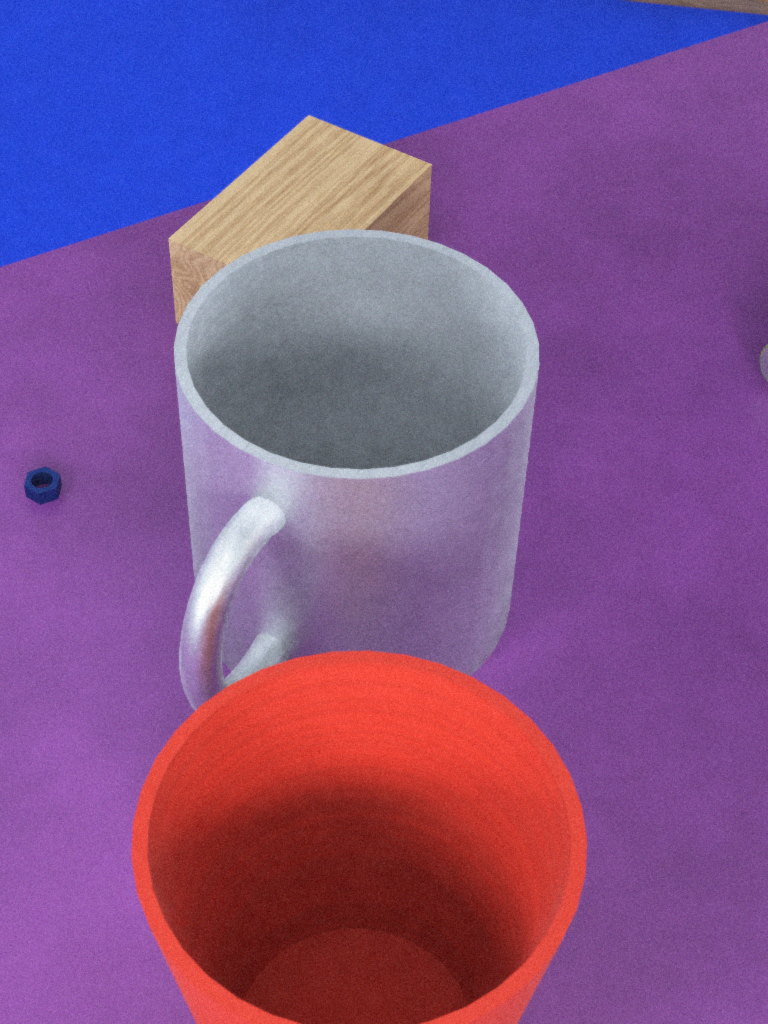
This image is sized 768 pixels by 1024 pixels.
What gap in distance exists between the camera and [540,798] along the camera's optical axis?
1.147ft

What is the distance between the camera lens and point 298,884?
40.1cm

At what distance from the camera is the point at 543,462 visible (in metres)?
0.527

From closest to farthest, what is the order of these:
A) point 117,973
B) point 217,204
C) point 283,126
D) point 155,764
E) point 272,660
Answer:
point 155,764
point 117,973
point 272,660
point 217,204
point 283,126

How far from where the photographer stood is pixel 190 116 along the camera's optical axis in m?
1.806

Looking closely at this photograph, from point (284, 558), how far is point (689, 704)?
0.124 m

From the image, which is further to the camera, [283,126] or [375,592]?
[283,126]

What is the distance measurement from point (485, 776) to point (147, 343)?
0.242 m

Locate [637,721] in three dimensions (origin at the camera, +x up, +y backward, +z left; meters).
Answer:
(-0.056, -0.464, -0.068)

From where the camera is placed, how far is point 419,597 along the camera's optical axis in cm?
43.0

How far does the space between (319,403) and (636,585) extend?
0.104 m

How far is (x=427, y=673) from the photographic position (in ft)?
1.176

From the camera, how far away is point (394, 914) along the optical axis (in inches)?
16.18

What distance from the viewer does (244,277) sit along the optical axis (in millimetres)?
445

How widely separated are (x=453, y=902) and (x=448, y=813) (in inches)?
1.08

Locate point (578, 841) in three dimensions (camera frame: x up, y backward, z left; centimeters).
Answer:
(-6.3, -33.2, -3.7)

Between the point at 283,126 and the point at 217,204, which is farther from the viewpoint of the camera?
the point at 283,126
